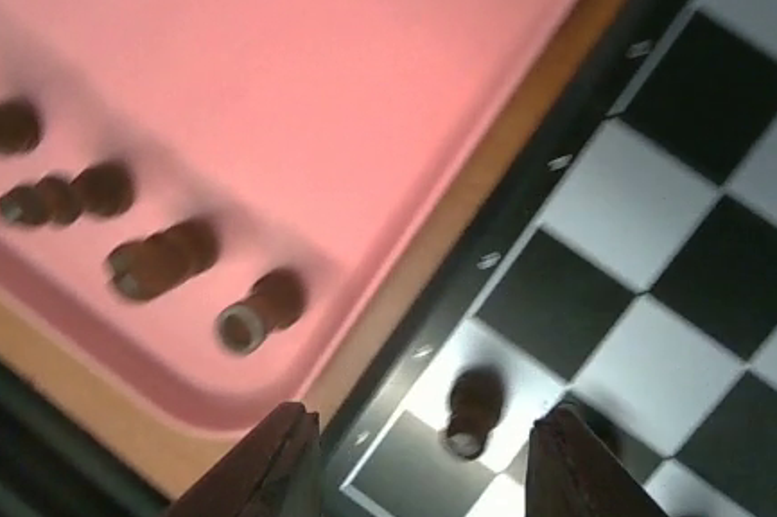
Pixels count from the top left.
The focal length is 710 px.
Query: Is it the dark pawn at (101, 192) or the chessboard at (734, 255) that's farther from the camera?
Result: dark pawn
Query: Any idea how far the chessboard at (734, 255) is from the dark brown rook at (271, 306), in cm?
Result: 12.3
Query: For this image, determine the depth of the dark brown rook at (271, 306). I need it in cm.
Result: 19.6
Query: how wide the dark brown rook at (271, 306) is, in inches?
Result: 0.5
